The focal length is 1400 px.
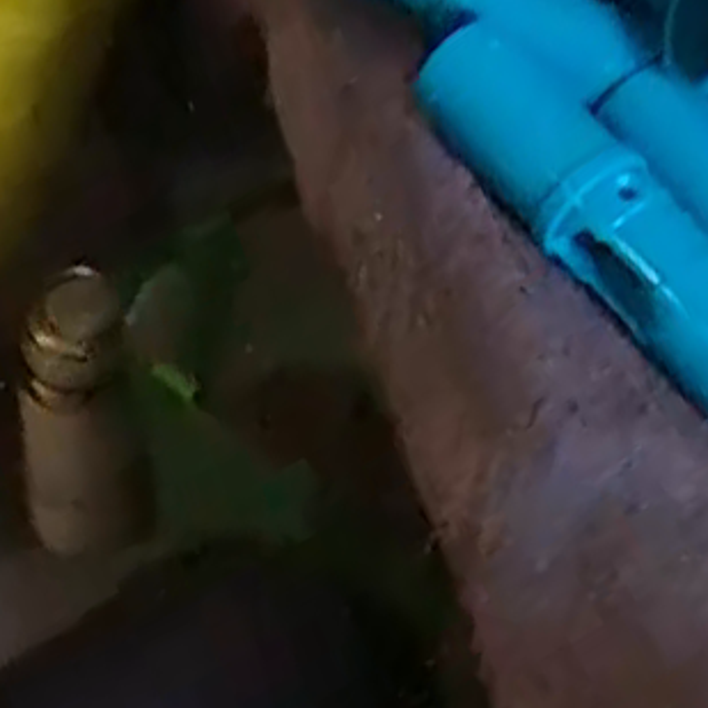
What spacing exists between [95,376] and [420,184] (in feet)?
1.602

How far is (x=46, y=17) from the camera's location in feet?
2.007

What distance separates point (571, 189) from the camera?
365 mm

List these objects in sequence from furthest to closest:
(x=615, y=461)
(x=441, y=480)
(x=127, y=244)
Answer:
(x=127, y=244)
(x=441, y=480)
(x=615, y=461)

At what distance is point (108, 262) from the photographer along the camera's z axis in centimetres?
79.3

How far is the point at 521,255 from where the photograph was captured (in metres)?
0.372

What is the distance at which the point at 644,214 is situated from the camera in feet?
1.166

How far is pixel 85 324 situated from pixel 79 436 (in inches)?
3.57

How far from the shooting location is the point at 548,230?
36.5 centimetres

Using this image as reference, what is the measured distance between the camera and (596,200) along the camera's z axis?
0.360 meters

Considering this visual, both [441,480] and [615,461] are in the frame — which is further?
[441,480]

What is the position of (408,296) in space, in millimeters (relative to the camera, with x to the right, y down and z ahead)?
(14, -15, 394)

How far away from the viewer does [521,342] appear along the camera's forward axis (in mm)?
369

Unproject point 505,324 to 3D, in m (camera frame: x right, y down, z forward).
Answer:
(0.038, -0.007, 0.371)

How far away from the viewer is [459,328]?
380 millimetres

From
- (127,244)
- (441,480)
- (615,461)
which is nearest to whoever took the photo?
(615,461)

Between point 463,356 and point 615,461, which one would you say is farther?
point 463,356

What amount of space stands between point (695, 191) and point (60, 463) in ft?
1.938

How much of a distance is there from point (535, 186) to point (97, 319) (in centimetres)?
48.7

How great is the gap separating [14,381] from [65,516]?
119mm

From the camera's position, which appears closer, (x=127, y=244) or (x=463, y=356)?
(x=463, y=356)

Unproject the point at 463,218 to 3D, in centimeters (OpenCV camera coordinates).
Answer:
(2.8, -3.5, 38.2)

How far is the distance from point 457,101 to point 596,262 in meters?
0.057
